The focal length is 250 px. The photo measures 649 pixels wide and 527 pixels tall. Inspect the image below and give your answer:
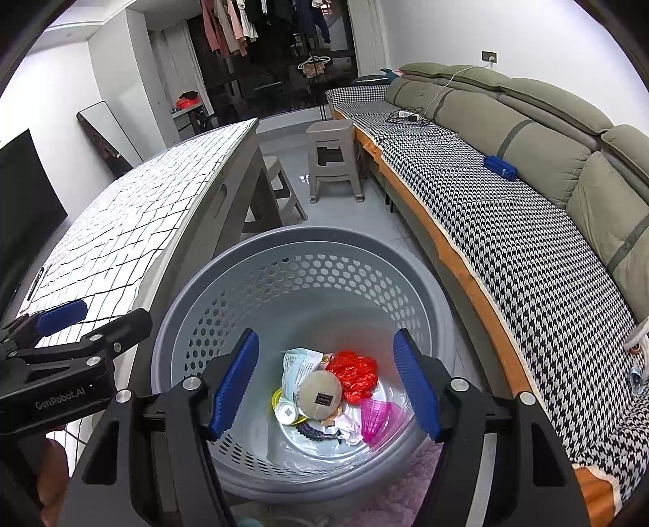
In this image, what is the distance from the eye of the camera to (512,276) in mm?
475

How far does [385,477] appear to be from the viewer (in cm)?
10.7

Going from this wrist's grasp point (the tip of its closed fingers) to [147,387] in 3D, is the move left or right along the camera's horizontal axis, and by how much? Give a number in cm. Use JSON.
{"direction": "left", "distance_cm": 16.5}

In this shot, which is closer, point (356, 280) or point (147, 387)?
point (147, 387)

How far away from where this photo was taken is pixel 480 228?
1.946ft

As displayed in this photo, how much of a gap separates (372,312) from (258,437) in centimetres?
25.7

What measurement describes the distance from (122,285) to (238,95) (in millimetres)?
3768

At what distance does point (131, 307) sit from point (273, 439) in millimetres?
299

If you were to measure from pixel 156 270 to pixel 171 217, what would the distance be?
12.2cm

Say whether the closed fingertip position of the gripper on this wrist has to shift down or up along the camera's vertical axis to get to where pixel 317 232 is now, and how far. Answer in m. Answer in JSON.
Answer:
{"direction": "up", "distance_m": 0.085}

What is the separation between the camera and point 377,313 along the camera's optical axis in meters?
0.296

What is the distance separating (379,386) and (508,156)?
1.140 meters

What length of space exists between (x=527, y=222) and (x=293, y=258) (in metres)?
0.770

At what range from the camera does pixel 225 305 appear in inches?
11.16

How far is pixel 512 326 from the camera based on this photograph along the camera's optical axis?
0.441 meters

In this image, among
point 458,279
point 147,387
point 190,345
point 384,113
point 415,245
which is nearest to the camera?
point 147,387

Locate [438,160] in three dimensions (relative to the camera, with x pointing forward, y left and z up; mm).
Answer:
(915, -486, 500)

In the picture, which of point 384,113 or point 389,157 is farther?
point 384,113

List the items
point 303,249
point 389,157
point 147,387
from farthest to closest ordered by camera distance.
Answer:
1. point 389,157
2. point 303,249
3. point 147,387

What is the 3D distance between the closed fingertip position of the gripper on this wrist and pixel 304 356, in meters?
0.263

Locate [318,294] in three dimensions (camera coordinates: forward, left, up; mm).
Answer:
(332, 9, -23)

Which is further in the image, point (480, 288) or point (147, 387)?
point (480, 288)

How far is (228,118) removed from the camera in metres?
2.958

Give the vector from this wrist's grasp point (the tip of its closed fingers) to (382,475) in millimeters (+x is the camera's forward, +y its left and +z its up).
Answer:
(-23, -31, -78)

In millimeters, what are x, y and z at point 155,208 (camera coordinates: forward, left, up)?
(361, 305, 123)

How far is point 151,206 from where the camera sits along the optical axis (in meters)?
0.374

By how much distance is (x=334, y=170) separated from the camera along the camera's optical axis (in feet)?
4.999
